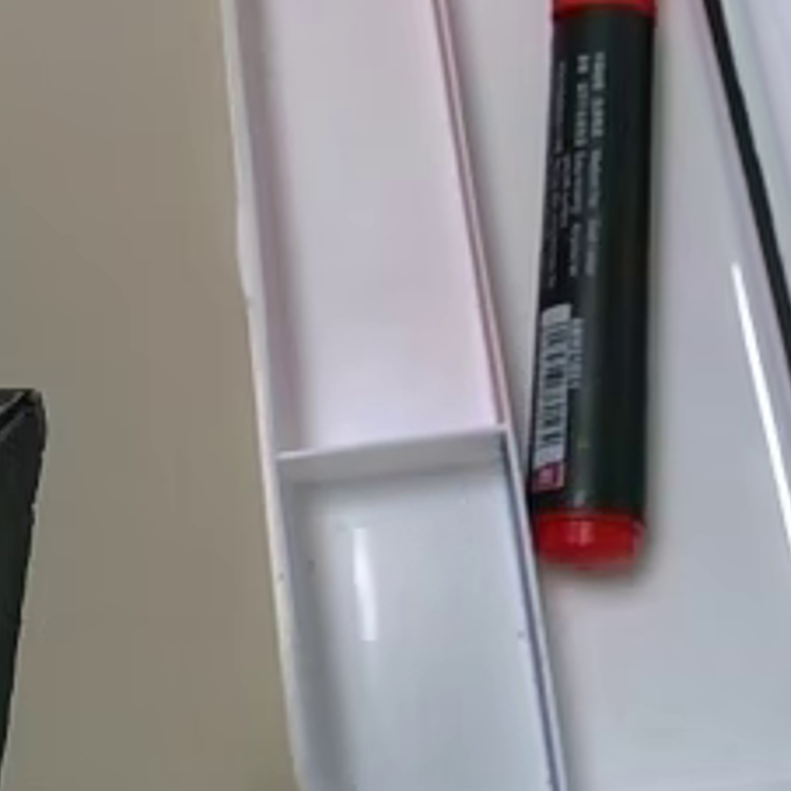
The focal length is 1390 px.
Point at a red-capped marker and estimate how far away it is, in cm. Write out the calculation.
Location: (596, 222)
Edges: (544, 216), (649, 220)
Apparent size = √((649 - 544)² + (220 - 216)²) = 105 px
Physical size ≈ 1.7 cm
Distance from the camera = focal length · physical size / apparent size = 1390 · 1.7 / 105 = 22.5 cm
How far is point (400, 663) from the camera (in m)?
0.216
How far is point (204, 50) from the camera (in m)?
0.257
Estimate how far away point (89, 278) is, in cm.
24.5
